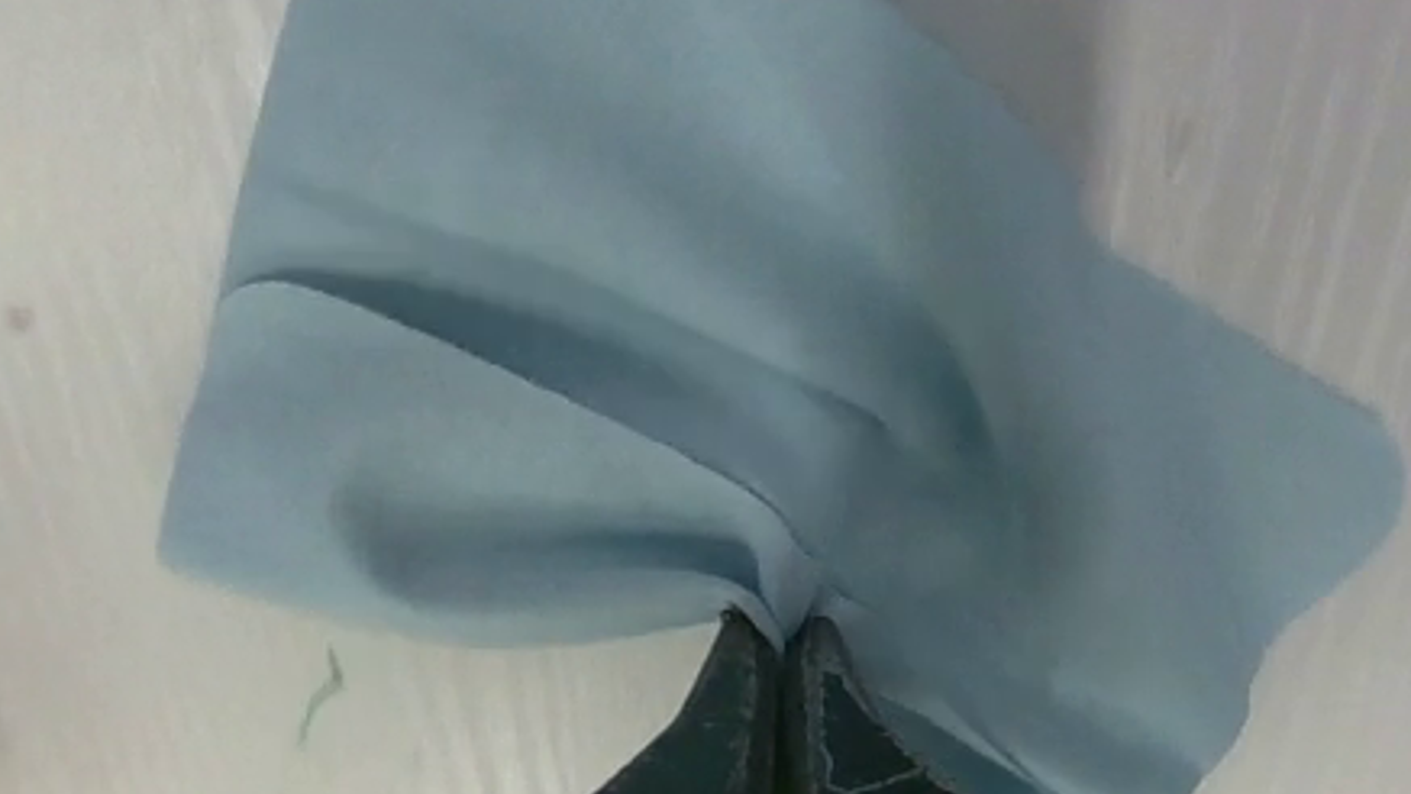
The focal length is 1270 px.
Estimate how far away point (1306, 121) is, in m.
0.121
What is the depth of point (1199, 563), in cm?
14.6
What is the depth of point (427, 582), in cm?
15.0
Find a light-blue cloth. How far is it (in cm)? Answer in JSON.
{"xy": [660, 301], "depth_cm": 13.2}
